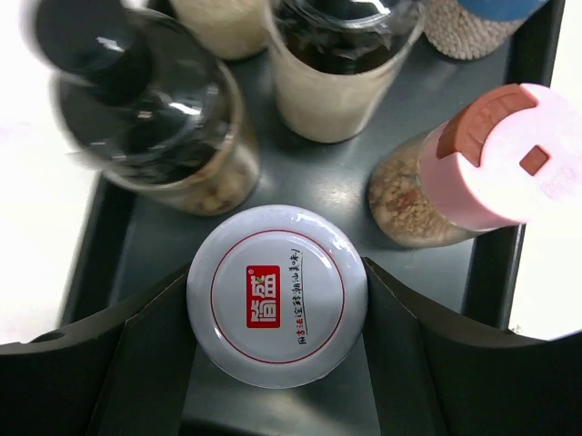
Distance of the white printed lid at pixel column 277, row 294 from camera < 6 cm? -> No.
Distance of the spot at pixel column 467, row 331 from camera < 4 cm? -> No.
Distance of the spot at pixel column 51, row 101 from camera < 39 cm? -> Yes.
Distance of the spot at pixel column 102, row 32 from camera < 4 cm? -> No.
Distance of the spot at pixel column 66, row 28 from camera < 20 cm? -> Yes.
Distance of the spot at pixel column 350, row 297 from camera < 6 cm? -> No.
